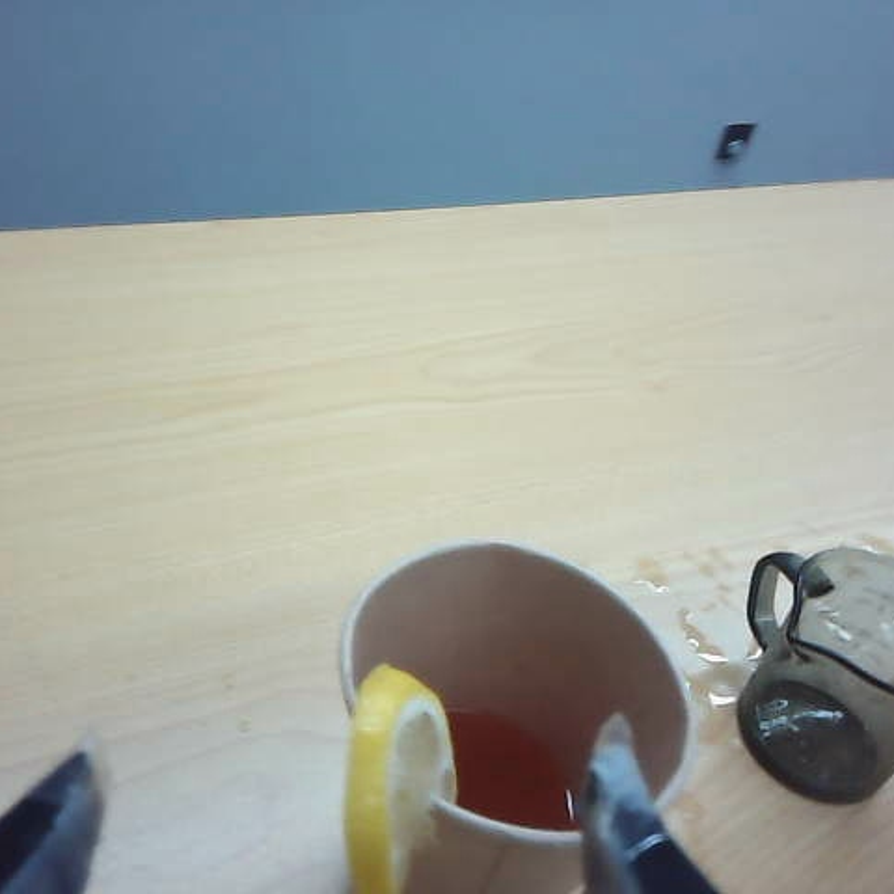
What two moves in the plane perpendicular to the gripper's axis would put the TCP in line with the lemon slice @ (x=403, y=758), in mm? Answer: It's 6mm to the right and 43mm down in the gripper's frame.
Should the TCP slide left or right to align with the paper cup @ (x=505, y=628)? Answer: I'd say right.
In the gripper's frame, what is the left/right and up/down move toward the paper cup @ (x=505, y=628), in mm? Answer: The sideways and vertical offset from the gripper's axis to the paper cup @ (x=505, y=628) is 31mm to the right and 67mm down.
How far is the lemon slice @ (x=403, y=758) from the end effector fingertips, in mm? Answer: 60mm, roughly.
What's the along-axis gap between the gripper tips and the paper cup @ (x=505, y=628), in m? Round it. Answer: Still 0.10m.
